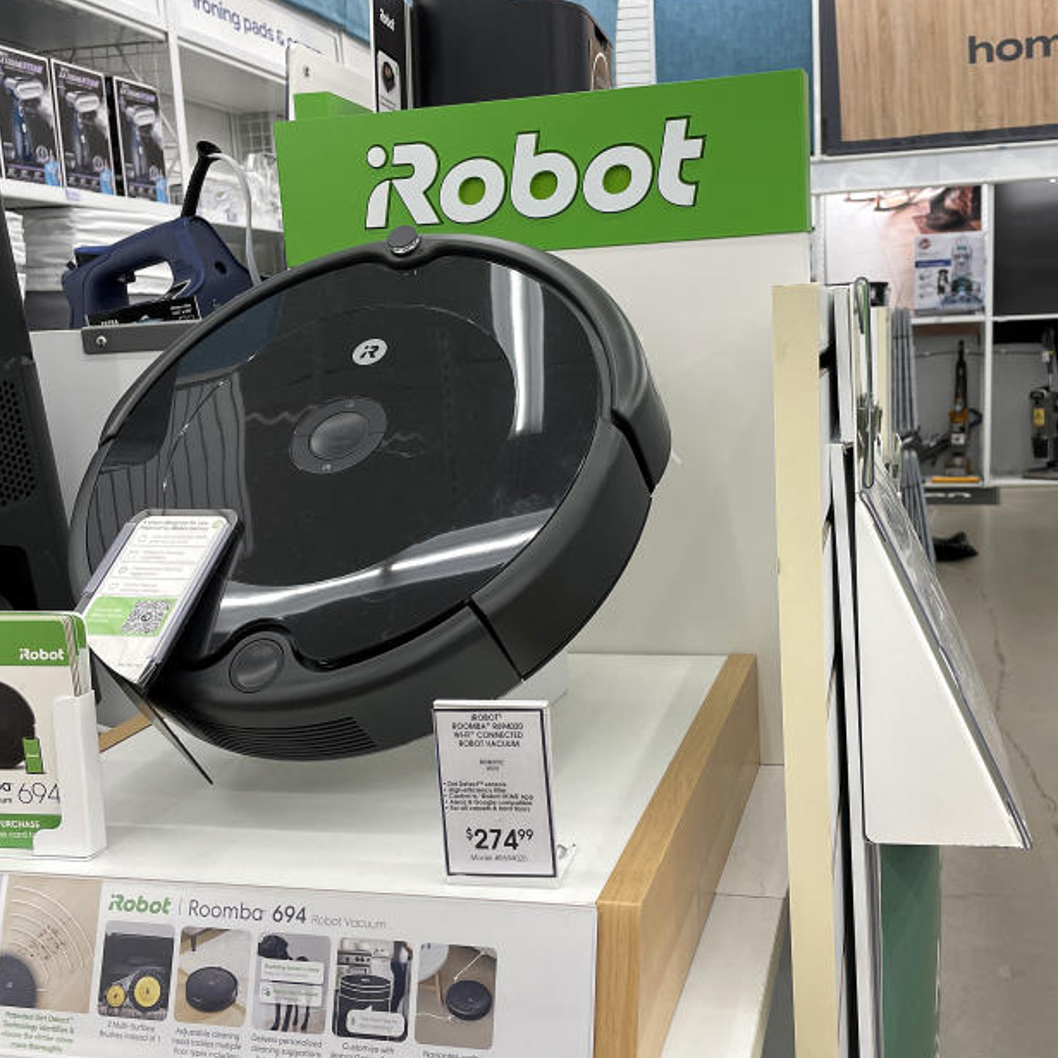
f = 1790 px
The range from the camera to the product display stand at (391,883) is 93.2 cm.
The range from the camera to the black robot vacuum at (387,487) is 106.3 cm.
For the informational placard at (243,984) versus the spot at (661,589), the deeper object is the spot at (661,589).
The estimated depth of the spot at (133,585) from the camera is 102.9 cm.
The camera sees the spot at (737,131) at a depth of 133.9 cm.
